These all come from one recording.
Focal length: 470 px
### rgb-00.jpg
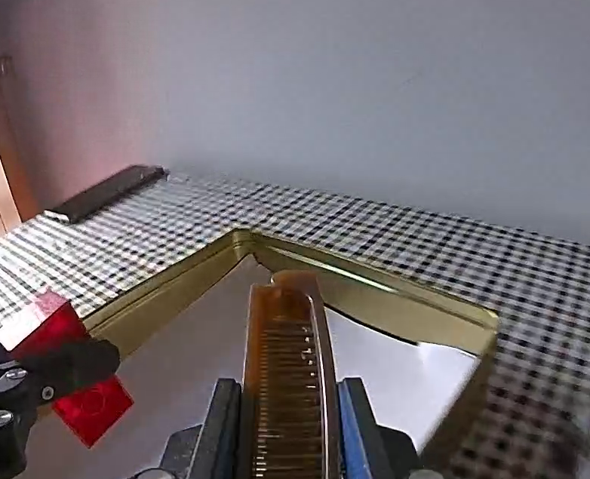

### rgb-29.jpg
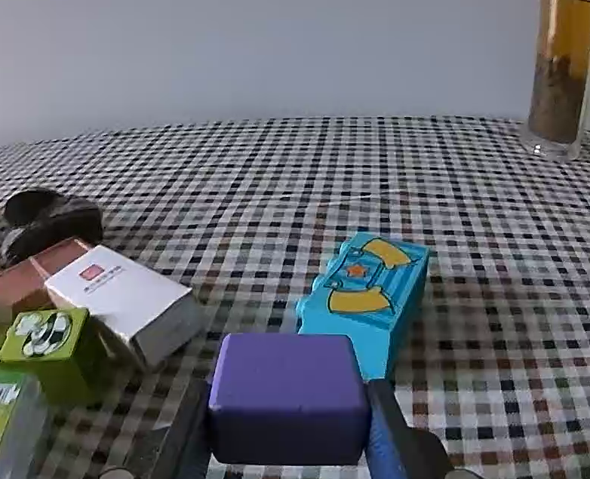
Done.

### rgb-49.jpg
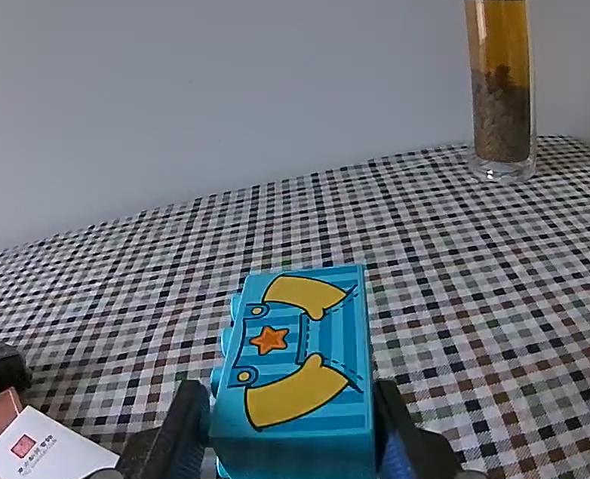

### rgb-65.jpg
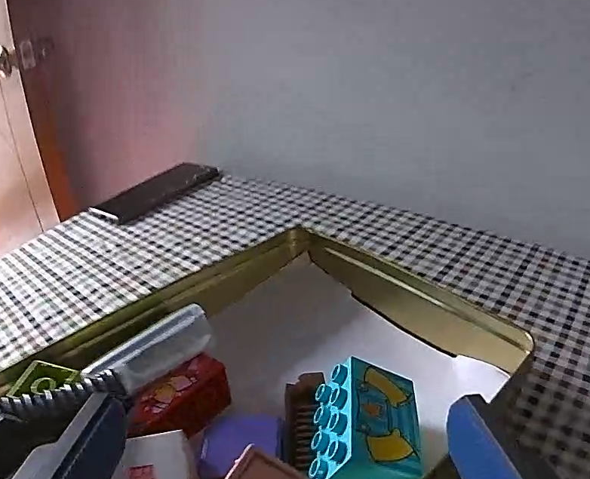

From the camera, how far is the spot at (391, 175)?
46.7 cm
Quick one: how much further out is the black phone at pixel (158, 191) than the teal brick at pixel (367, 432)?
35.6 cm
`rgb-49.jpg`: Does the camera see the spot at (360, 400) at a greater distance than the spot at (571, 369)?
no
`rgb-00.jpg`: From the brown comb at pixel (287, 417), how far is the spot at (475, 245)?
31.4 cm
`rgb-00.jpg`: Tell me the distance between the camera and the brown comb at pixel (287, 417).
10.5 cm
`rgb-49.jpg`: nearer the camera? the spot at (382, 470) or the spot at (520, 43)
the spot at (382, 470)
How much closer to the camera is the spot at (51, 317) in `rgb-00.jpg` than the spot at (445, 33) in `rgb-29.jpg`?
25.7 cm
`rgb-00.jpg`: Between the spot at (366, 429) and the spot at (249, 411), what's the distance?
3.1 cm
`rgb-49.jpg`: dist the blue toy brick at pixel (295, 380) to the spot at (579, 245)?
24.2 cm
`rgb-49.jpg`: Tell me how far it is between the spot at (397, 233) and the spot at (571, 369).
15.7 cm
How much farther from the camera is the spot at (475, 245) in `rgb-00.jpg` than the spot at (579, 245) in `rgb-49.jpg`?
11.6 cm
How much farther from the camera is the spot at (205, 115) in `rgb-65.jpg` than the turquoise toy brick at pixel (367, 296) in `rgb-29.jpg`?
42.1 cm
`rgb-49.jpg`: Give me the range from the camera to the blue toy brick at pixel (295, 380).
10.5 cm
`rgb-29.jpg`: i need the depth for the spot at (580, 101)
34.5 cm
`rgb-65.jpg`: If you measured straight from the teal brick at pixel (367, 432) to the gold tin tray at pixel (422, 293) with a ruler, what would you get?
10.6 cm
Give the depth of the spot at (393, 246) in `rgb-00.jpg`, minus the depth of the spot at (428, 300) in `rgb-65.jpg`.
13.0 cm
